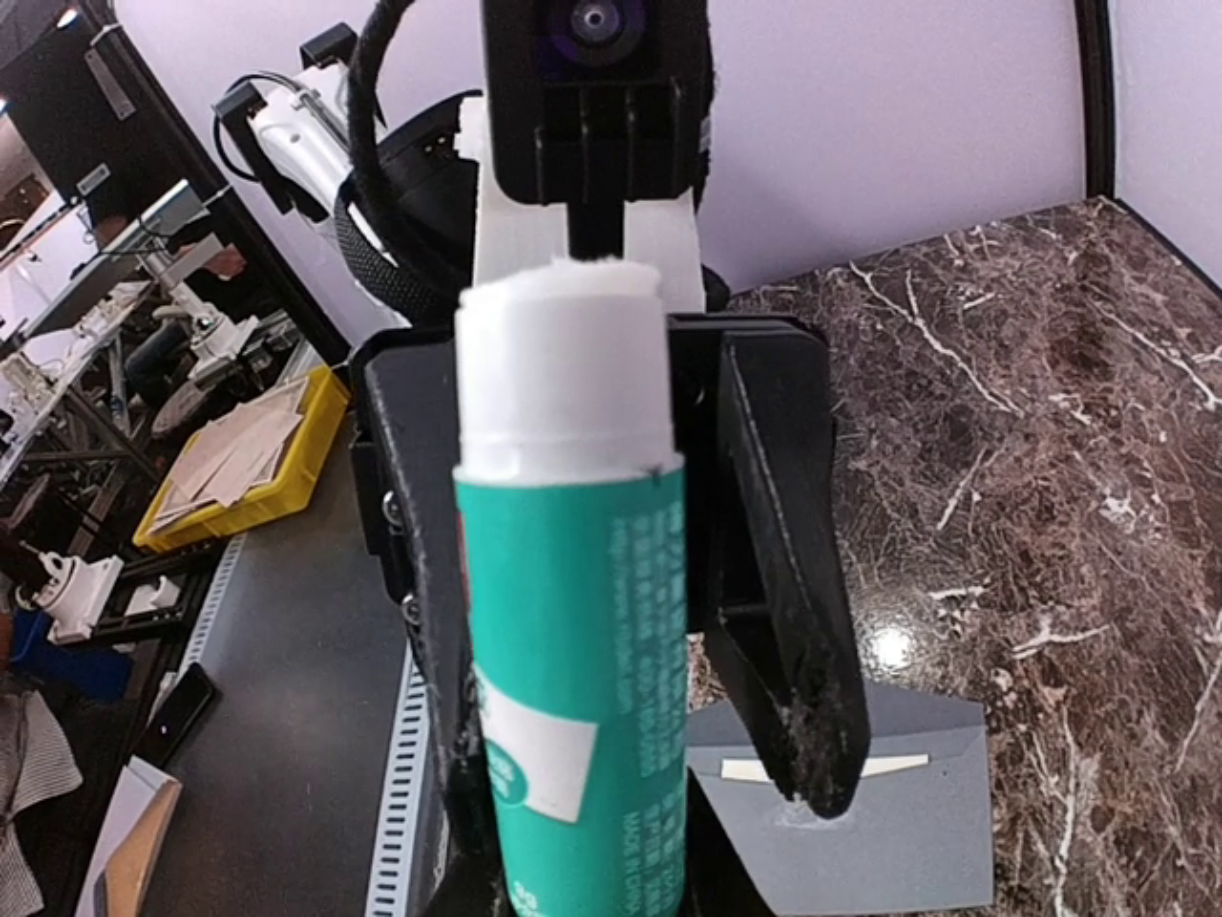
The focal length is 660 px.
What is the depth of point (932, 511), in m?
0.436
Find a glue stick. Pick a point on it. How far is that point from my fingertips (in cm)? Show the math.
Where the fingertips would meet: at (595, 792), depth ≈ 9.4 cm
Glue stick: at (569, 472), depth ≈ 4.9 cm
Ahead = object depth - fingertip depth = 4.9 - 9.4 = -4.5 cm
Right of the fingertips ≈ -0.2 cm
Down from the fingertips ≈ -5.1 cm
Straight-line distance = √(ahead² + right² + down²) = √((-4.5)² + (-0.2)² + (-5.1)²) = 6.8 cm
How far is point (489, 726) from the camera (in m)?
0.056
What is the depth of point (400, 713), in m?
0.505
